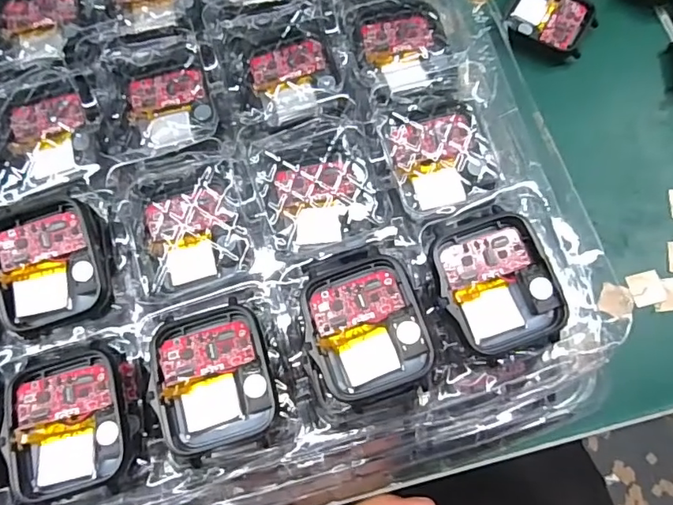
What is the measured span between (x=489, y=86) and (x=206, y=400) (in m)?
0.16

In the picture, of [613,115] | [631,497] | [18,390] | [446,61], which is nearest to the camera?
[18,390]

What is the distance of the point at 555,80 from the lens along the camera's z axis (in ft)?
0.92

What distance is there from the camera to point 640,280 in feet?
0.81

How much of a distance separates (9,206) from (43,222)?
0.63 inches

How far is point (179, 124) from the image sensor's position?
0.696 feet

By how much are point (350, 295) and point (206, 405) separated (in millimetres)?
59

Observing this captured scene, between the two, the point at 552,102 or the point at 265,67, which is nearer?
the point at 265,67

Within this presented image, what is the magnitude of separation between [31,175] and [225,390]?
114 mm

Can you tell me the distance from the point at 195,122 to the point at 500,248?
131mm

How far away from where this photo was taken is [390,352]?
0.17m

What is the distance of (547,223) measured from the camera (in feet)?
0.61

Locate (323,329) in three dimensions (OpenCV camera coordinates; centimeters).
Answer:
(-0.4, 2.6, 17.4)

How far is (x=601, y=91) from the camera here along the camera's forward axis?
0.27 meters

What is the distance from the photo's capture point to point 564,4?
278mm

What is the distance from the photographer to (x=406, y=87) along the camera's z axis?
0.21 m

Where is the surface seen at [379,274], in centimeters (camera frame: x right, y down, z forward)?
(1.5, 0.8, 17.8)

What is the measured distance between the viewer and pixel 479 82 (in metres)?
0.21

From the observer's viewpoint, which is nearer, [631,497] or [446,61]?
[446,61]

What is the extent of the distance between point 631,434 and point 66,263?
1.03 metres

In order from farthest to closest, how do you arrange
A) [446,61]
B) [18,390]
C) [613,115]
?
[613,115], [446,61], [18,390]

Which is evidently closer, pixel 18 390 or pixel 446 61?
pixel 18 390

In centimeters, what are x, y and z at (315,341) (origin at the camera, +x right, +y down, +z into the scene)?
(-0.7, 2.9, 17.2)
